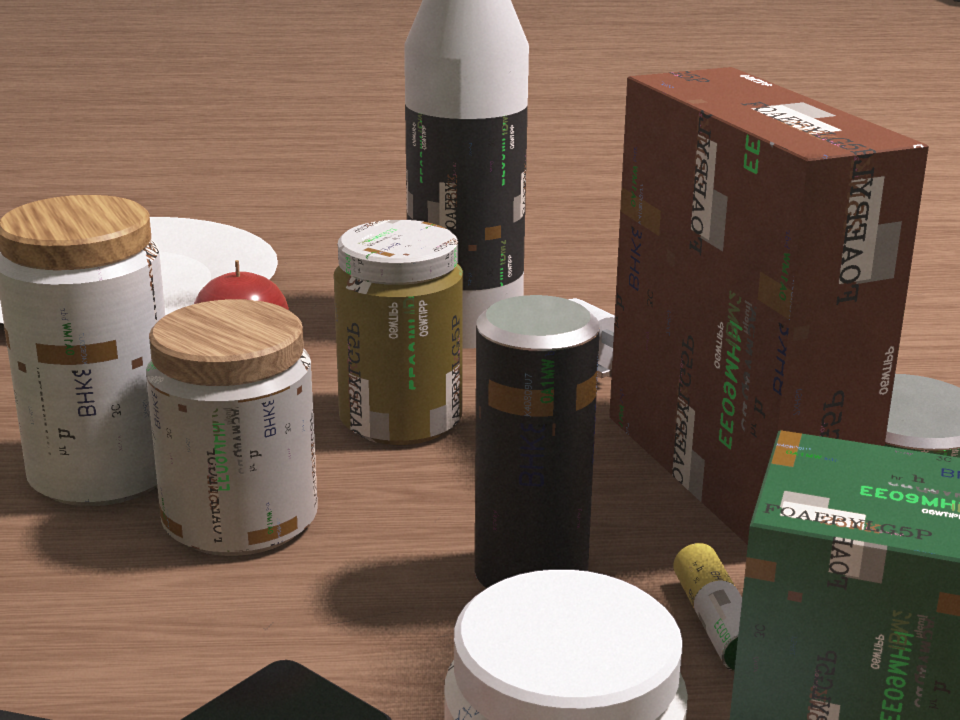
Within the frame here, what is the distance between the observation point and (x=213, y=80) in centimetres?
154.1

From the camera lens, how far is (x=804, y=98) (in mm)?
676

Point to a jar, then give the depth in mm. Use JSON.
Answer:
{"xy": [399, 331], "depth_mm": 732}

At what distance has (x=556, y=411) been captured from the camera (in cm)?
58.5

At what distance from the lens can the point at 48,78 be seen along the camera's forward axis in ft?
5.064

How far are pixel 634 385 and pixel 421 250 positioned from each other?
0.140 m

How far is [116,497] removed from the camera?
70.0cm

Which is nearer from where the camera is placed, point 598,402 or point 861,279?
point 861,279

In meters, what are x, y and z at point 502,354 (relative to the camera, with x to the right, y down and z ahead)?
(0.009, -0.002, 0.578)

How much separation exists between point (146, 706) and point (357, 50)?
123.9cm

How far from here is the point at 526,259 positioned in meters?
1.035

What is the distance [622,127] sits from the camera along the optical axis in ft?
4.513

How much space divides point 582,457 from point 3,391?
39.7cm

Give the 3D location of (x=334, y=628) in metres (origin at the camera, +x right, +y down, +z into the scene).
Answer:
(-0.064, 0.119, 0.612)

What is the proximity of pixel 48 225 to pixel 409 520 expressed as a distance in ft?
0.744

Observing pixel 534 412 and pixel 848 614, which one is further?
pixel 534 412

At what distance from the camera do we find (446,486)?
727 mm

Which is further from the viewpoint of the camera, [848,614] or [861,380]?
[861,380]
